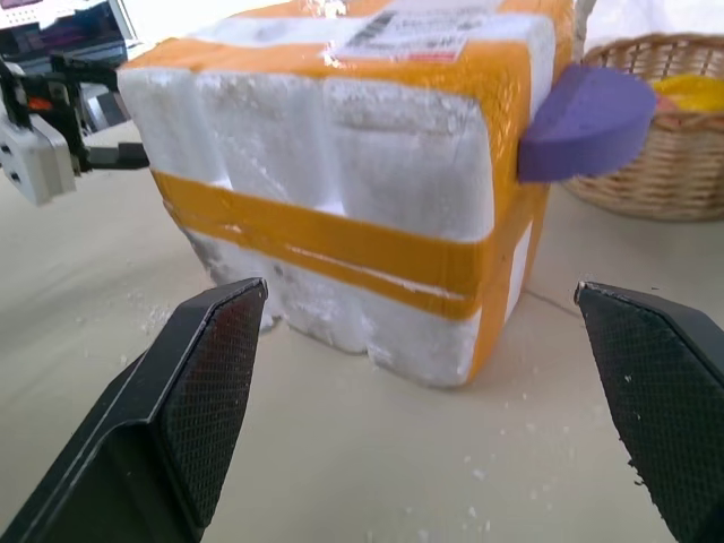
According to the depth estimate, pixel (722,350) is 66 millimeters from the camera.
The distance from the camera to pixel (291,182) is 220 millimeters.
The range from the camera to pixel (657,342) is 73 millimeters.
